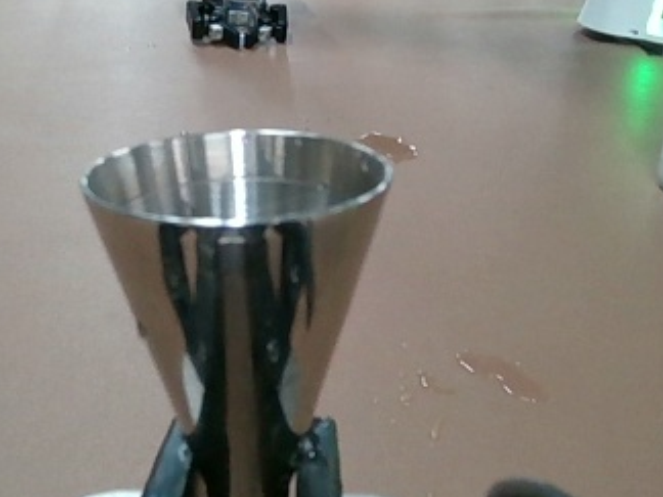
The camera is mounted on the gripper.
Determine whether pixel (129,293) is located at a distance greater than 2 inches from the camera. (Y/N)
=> Y
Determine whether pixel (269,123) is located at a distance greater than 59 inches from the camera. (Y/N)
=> N
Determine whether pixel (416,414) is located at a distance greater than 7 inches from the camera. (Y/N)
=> Y
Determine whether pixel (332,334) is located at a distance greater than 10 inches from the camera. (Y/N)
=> N
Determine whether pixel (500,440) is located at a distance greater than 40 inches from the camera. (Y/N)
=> N
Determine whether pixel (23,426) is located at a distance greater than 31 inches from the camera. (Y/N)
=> N
